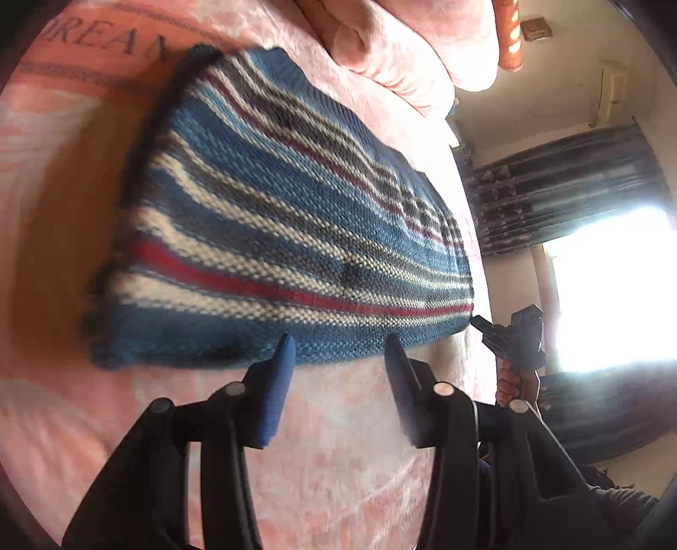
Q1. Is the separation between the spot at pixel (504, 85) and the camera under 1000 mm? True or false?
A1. false

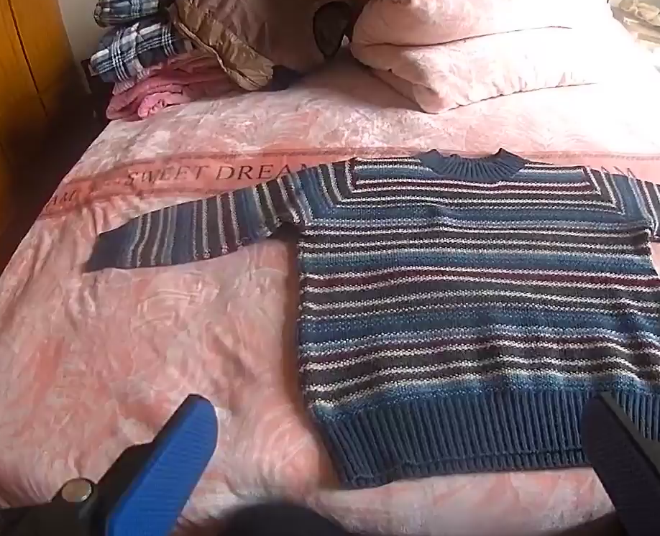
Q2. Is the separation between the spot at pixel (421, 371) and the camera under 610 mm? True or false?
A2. true

